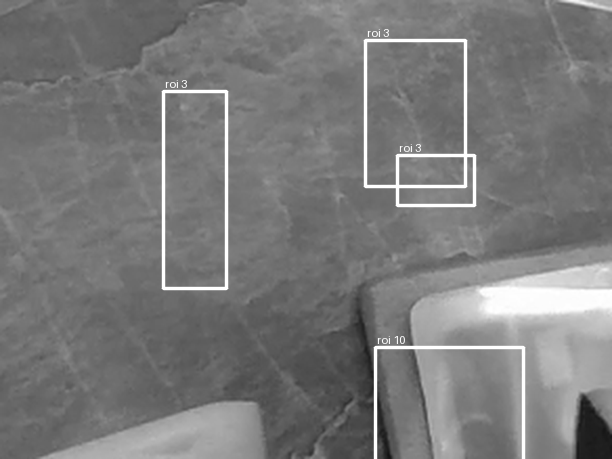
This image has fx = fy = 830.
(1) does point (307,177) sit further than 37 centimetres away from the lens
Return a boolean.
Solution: false
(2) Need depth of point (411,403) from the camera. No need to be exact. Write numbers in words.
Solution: sixteen centimetres
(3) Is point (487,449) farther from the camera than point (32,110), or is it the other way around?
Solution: point (487,449)
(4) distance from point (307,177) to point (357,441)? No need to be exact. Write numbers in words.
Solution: five centimetres
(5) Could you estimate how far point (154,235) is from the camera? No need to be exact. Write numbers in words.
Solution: fifteen centimetres
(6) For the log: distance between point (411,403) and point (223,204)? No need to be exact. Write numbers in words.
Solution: five centimetres
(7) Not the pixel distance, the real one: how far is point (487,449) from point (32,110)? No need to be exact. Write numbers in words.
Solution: eleven centimetres
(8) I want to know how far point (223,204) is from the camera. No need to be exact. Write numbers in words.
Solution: fifteen centimetres
